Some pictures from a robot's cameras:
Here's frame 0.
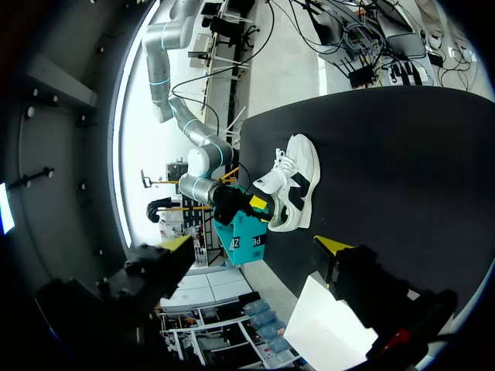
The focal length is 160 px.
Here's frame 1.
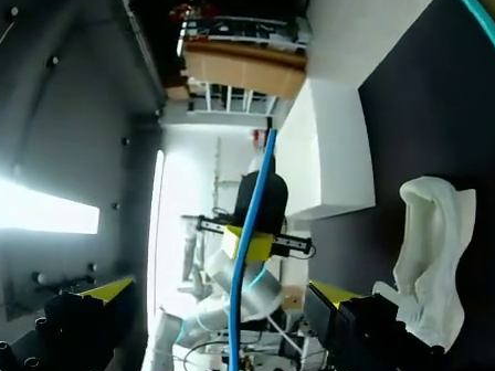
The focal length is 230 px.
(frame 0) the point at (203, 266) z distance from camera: 3200mm.
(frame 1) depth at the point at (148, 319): 4228mm.
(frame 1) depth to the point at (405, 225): 360mm.
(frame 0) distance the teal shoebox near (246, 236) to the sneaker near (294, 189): 348mm.
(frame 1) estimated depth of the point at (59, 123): 2347mm.
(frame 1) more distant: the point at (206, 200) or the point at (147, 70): The point at (206, 200).
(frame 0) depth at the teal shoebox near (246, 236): 667mm.
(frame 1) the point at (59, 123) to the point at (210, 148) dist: 3229mm.
